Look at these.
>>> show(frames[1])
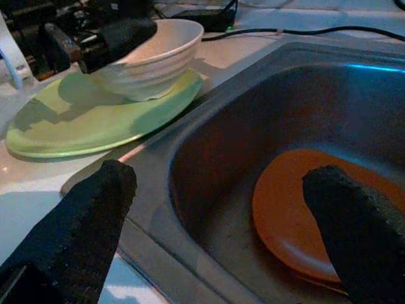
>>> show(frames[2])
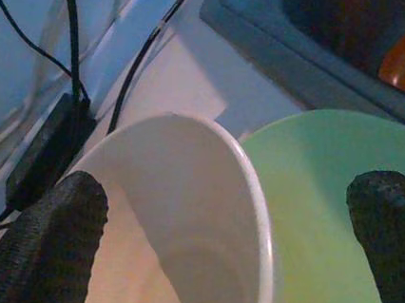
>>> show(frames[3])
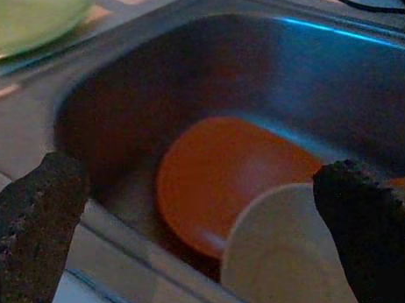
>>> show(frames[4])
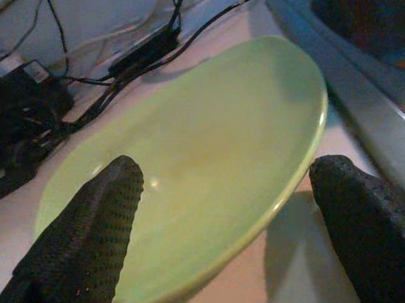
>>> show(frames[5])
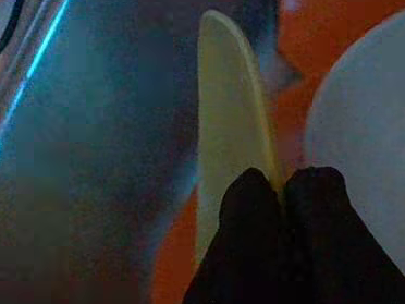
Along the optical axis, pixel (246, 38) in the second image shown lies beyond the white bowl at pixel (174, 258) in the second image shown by 95 millimeters.
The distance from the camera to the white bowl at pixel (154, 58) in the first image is 256 millimeters.
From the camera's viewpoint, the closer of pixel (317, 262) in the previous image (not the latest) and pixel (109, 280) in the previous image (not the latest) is pixel (109, 280) in the previous image (not the latest).
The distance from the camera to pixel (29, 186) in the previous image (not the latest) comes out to 345 millimeters.
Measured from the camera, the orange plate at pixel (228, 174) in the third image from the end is 412 millimeters away.
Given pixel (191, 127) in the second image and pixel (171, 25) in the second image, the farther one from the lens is pixel (171, 25) in the second image.
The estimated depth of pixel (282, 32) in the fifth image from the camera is 317 millimeters.
